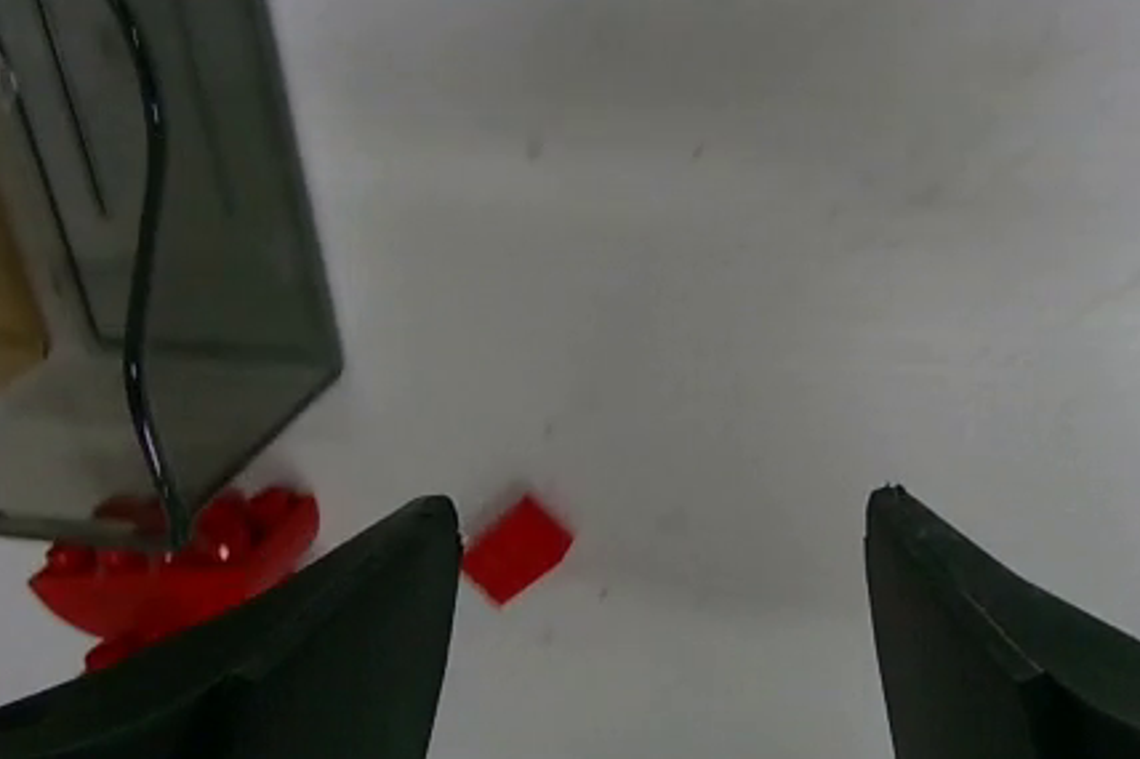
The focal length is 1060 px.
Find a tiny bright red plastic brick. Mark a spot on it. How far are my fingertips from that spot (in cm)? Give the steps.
Where the fingertips would meet: pixel (660, 514), depth ~ 14.9 cm
Tiny bright red plastic brick: pixel (523, 544), depth ~ 24.8 cm
Forward = object depth - fingertip depth = 24.8 - 14.9 = 9.9 cm
Right of the fingertips ~ -3.6 cm
Down from the fingertips ~ 2.0 cm
Total distance = sqrt(forward**2 + right**2 + down**2) = sqrt(9.9**2 + (-3.6)**2 + 2.0**2) = 10.7 cm
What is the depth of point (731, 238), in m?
0.21
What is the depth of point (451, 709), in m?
0.28
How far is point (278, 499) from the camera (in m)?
0.26
